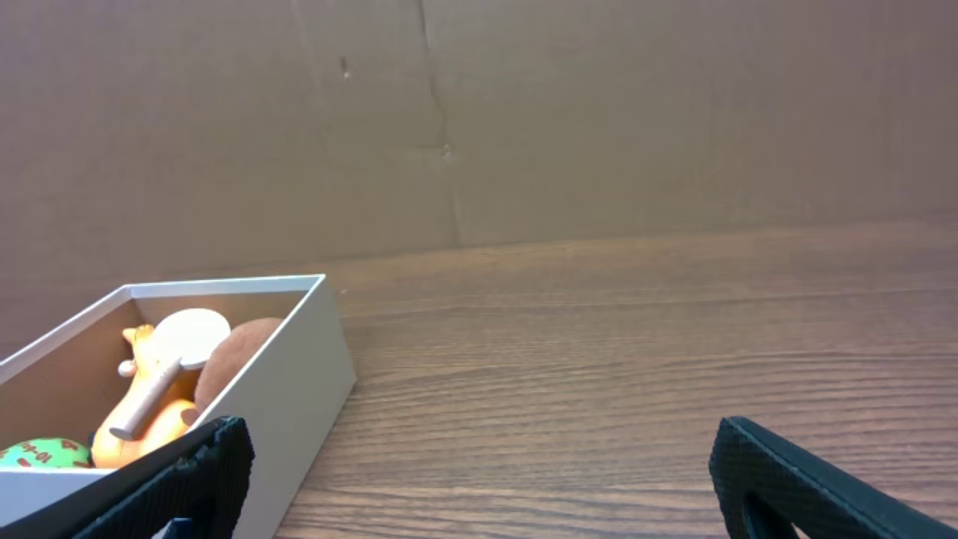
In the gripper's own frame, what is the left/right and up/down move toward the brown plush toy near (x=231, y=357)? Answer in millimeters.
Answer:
158 millimeters left and 111 millimeters down
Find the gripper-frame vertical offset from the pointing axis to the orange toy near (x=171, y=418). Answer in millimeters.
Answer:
153 millimeters down
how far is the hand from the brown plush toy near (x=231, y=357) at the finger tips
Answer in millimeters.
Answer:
269 millimeters
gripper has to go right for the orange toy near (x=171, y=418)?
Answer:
No
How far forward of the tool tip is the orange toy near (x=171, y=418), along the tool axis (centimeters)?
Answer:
17.6 centimeters
